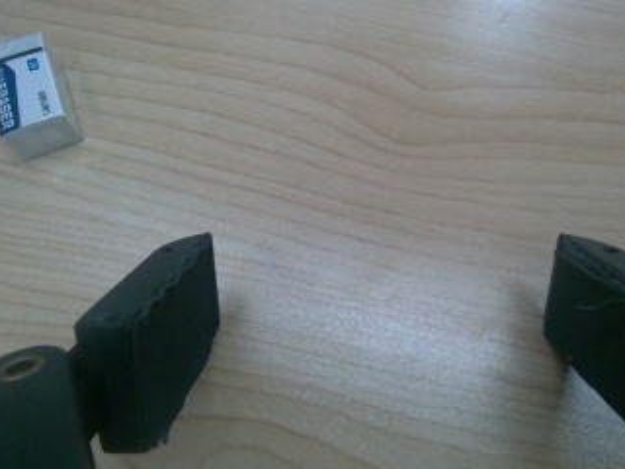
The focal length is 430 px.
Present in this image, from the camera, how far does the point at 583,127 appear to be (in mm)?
126

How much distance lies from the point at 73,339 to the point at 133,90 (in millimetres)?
83

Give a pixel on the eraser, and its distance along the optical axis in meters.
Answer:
(28, 92), 0.132 meters

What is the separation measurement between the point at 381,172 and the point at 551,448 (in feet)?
0.26

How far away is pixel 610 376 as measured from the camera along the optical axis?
0.07 m

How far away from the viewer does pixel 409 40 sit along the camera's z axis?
0.492 feet

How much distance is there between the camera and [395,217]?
0.12 m

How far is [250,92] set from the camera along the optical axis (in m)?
0.14

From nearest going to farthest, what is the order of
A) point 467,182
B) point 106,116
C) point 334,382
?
1. point 334,382
2. point 467,182
3. point 106,116

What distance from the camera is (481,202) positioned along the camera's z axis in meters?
0.12

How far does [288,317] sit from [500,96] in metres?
0.10

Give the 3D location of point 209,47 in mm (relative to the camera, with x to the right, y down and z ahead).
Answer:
(-36, -67, 154)

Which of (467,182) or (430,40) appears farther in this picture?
(430,40)

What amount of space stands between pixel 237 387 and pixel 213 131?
0.254ft

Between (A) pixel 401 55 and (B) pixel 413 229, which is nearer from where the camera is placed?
(B) pixel 413 229

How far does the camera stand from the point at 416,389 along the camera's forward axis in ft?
0.31

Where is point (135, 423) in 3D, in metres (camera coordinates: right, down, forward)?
(-0.026, 0.028, 0.064)

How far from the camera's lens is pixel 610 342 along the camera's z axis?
2.68 inches
